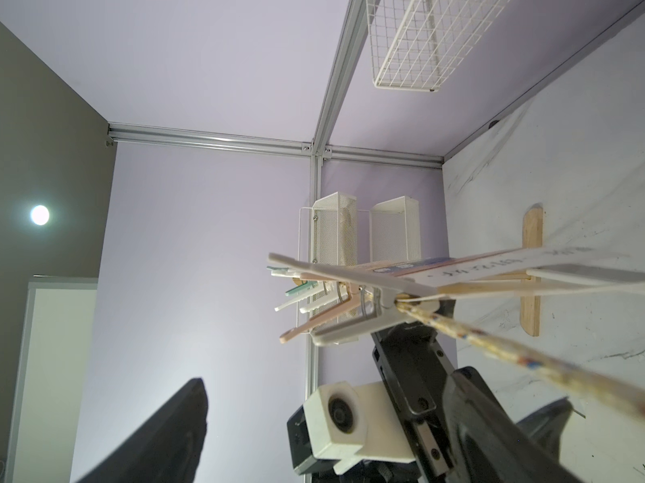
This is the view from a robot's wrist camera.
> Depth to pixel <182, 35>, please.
0.441 metres
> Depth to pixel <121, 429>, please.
0.643 metres
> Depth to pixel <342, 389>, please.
0.182 metres
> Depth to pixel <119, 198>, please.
0.709 metres
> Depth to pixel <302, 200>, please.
0.786 metres
